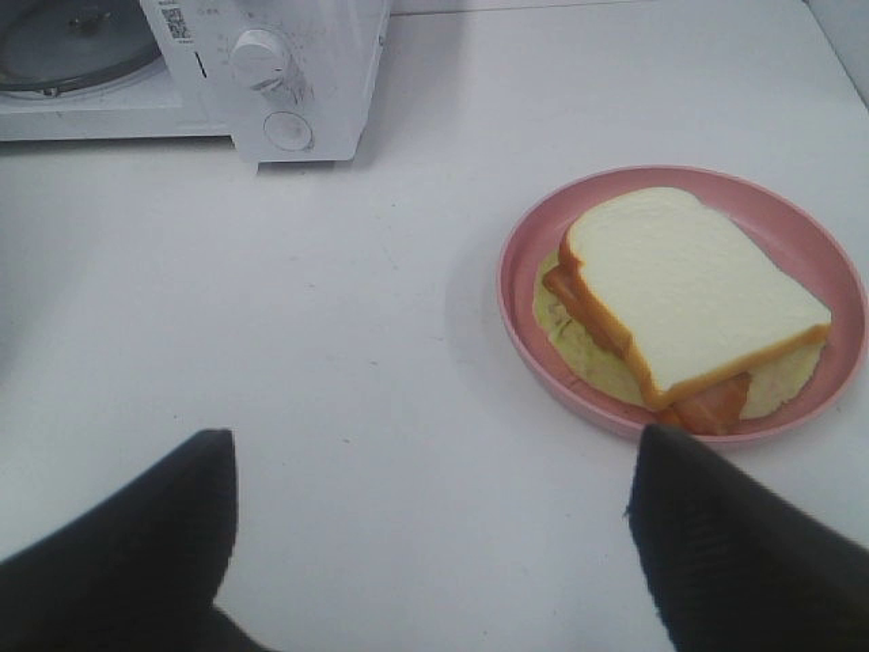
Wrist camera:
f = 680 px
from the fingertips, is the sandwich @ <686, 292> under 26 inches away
yes

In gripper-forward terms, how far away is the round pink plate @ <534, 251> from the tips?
13.0 inches

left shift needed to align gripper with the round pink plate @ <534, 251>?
no

